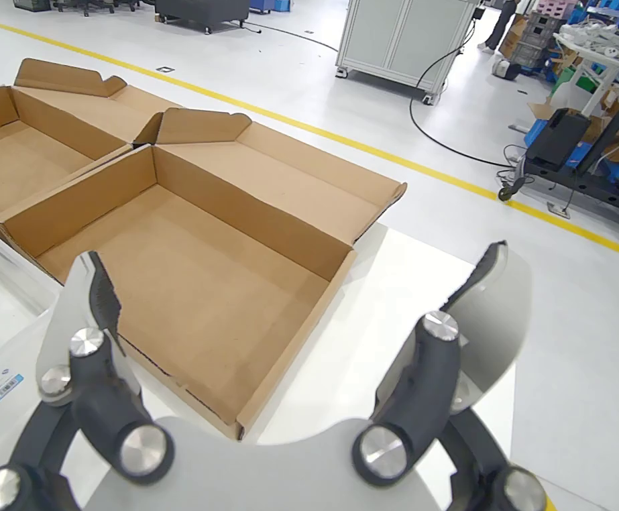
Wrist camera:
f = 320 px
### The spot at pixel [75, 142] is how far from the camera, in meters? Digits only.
0.477

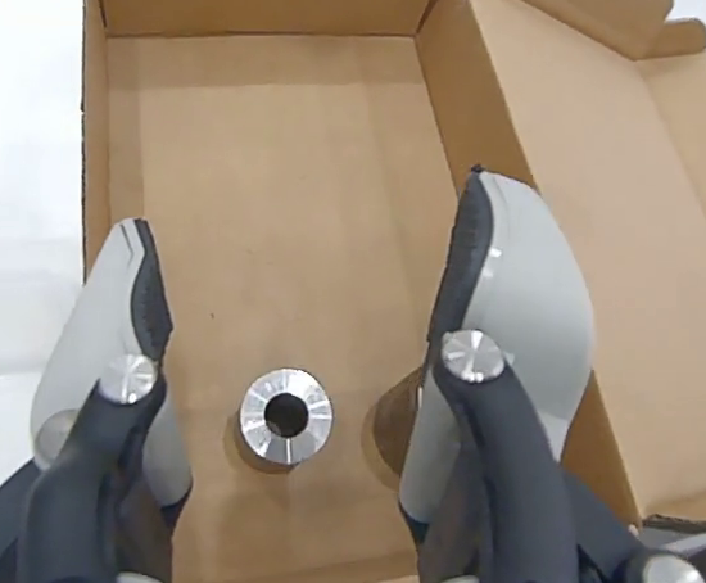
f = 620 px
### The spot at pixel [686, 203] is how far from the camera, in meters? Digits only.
0.421

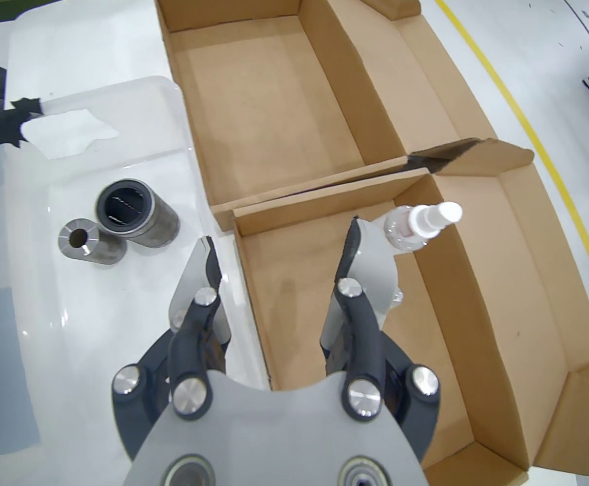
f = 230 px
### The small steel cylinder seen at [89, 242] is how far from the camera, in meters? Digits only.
0.201

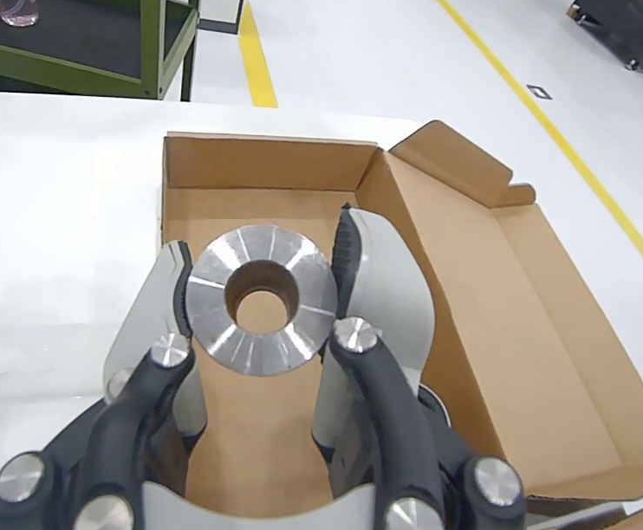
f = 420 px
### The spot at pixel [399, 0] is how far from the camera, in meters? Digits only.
2.456

